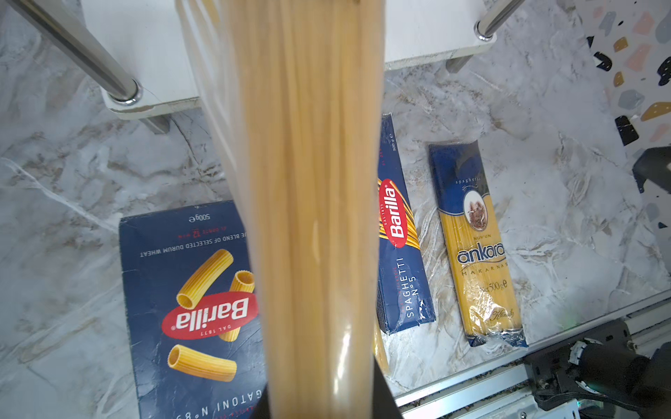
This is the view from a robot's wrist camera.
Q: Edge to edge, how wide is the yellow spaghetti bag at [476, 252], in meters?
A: About 0.081 m
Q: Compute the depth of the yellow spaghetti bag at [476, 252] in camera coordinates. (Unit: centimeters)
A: About 33.0 cm
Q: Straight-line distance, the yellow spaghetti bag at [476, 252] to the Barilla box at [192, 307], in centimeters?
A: About 35.1 cm
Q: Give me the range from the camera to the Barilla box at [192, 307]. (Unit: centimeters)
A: About 21.6 cm
